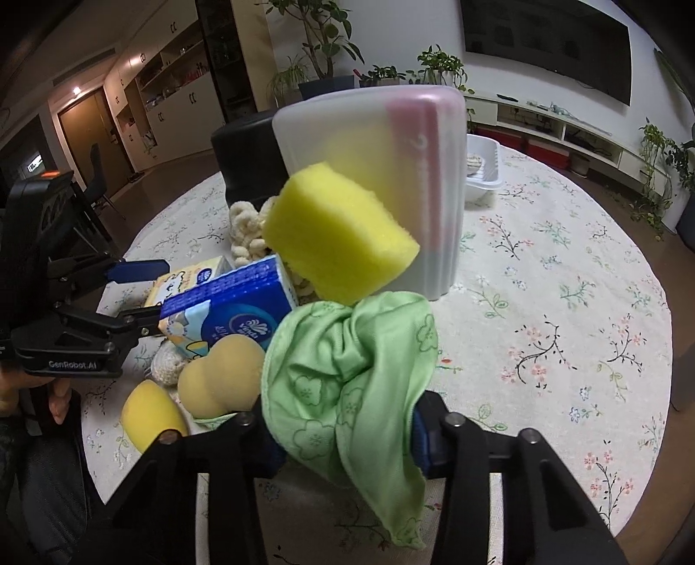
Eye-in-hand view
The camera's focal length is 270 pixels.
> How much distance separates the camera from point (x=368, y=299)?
9.7 cm
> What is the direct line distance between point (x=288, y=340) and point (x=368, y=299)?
3.2 cm
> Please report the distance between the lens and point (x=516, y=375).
12.6 cm
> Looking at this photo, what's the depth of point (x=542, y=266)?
17.3 cm
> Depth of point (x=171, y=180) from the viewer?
216.1 cm
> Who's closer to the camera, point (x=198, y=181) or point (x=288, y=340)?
point (x=288, y=340)
